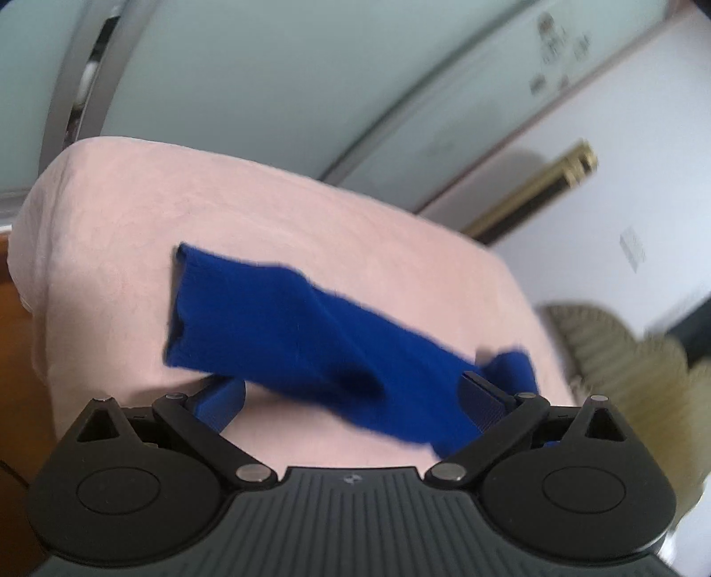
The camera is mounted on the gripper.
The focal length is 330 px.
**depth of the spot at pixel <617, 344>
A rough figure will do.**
About 114 cm.

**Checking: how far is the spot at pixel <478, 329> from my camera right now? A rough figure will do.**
About 36 cm.

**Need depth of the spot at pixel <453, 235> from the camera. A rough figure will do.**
About 49 cm.

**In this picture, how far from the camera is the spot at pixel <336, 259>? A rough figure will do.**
About 22 cm.

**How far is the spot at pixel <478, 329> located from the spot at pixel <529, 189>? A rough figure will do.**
About 101 cm.

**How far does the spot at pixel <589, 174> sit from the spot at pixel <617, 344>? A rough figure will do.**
About 77 cm.

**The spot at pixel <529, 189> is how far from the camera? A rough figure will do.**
About 110 cm.

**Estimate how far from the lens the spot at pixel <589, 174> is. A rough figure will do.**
About 98 cm.

